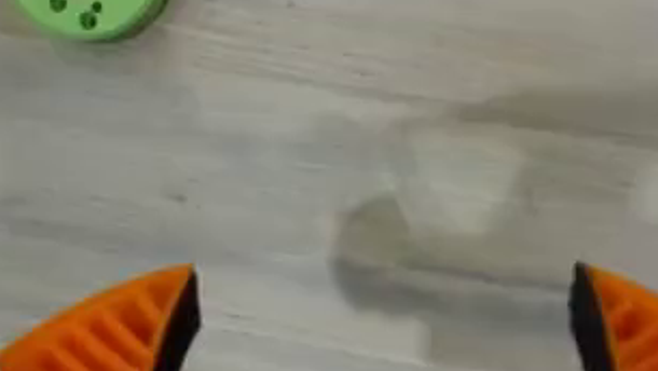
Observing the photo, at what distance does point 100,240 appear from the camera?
0.47 metres

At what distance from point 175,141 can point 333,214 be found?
10.0 cm

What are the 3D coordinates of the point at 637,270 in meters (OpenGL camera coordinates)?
(0.174, -0.048, -0.436)

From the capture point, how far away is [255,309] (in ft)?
1.52

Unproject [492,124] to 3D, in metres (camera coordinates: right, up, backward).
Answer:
(0.092, 0.034, -0.442)

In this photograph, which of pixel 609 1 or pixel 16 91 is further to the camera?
pixel 16 91

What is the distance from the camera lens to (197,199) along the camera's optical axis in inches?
18.30

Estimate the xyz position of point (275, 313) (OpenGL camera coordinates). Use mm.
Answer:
(-31, -76, -463)

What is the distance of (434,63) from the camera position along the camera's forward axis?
1.457 feet

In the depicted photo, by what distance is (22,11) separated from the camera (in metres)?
0.47

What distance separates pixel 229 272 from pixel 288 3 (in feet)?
0.52

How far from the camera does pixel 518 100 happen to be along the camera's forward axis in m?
0.44

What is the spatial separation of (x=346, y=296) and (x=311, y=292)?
0.02 metres

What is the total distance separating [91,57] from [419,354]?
256 millimetres

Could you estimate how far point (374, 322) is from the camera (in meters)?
0.46

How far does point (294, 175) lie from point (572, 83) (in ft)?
0.54

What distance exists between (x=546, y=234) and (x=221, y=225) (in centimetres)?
18.8

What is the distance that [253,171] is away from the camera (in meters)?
0.46

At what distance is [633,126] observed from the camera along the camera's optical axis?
0.43 meters
